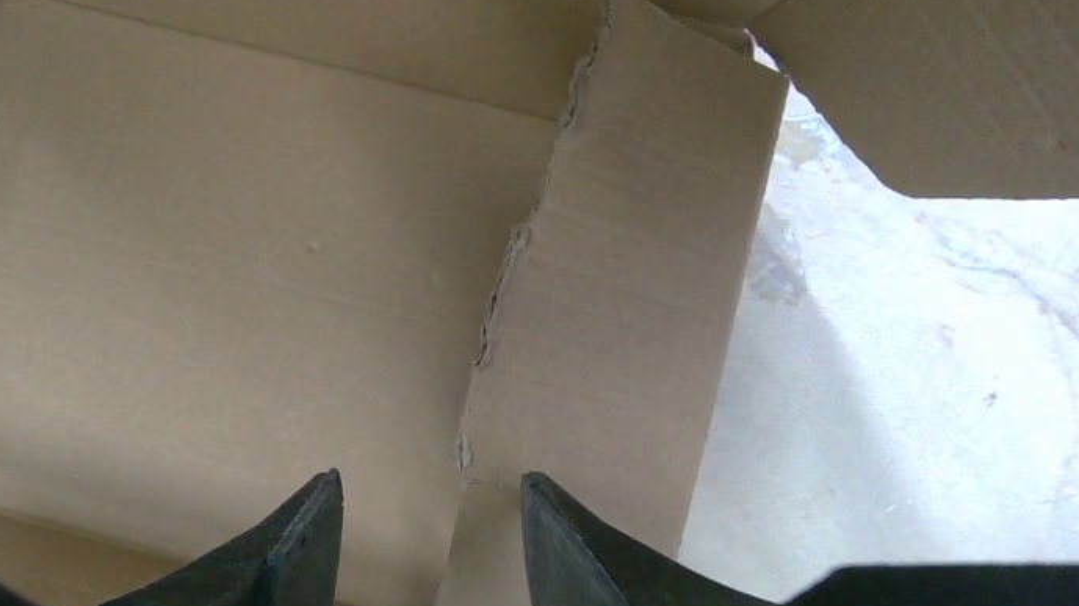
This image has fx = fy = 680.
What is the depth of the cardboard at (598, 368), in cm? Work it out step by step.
Physical span: about 5.7 cm
Opposite edges: (485, 342), (713, 396)
Span in the image = sqrt((713 - 485)^2 + (396 - 342)^2) = 234 px
Distance from the camera = focal length * physical span / span in the image = 680 * 5.7 / 234 = 16.6 cm
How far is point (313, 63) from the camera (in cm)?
24.4
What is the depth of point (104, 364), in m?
0.232
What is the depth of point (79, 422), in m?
0.230
